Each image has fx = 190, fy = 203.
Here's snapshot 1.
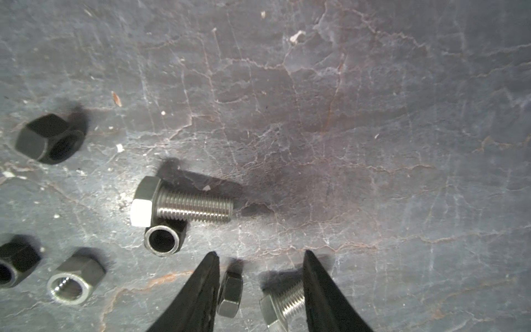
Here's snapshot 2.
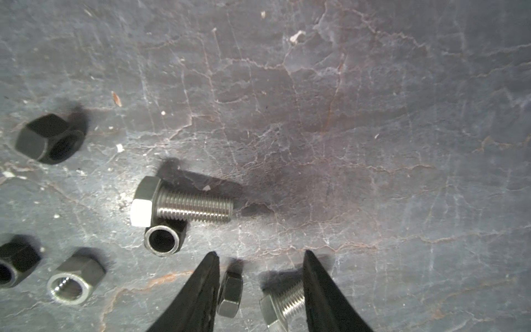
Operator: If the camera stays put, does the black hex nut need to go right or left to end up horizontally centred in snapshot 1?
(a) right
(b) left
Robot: (a) right
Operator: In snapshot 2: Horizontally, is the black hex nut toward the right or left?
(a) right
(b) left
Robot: (b) left
